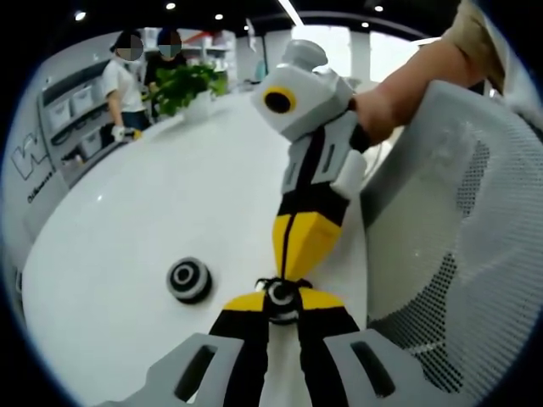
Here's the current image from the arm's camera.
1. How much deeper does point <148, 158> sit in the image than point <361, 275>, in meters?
0.277 m.
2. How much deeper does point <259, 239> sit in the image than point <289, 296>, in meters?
0.067 m.
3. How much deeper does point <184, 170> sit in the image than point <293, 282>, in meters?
0.197 m.
